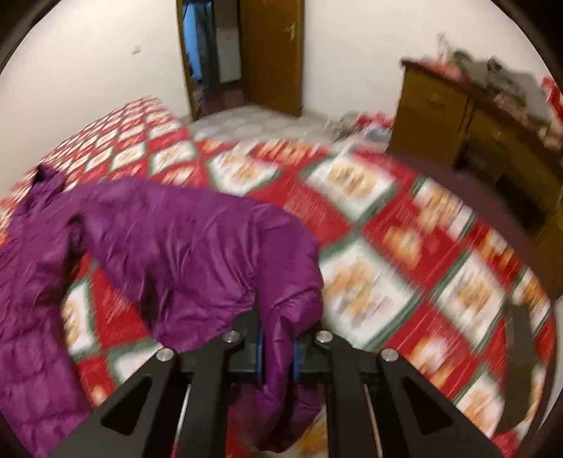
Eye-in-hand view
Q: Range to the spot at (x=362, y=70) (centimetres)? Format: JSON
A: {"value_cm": 113.7}
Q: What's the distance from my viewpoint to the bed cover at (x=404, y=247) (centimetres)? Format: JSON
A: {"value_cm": 18.9}
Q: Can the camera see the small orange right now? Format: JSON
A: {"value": false}
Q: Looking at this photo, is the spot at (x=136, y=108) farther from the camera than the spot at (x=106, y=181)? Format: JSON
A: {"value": true}
